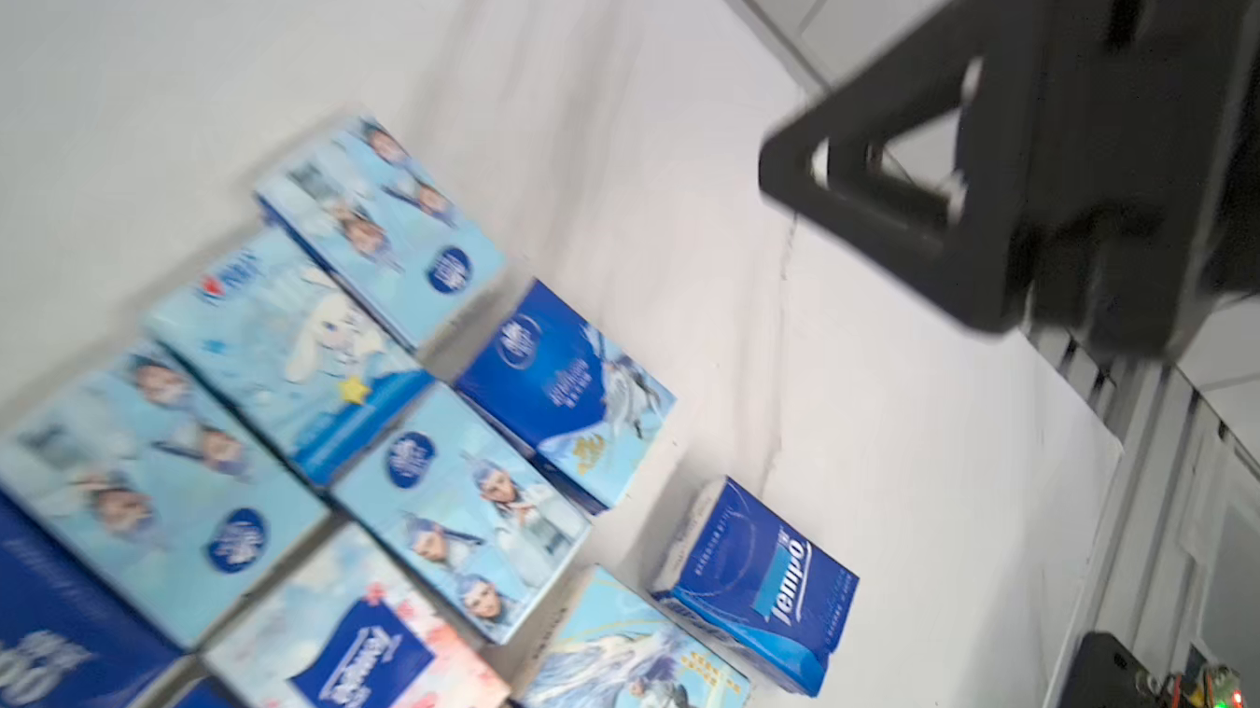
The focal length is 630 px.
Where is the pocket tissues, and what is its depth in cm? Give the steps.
Position in the image: (366, 492)
Opposite edges: (386, 438), (548, 589)
Span in the image = √((548 − 386)² + (589 − 438)²) = 221 px
Actual span ≈ 6.9 cm
Depth = focal length × actual span / span in the image = 630 × 6.9 / 221 = 19.7 cm
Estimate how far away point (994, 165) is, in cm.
10.2
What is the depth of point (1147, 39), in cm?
8.9
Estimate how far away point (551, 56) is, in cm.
28.5
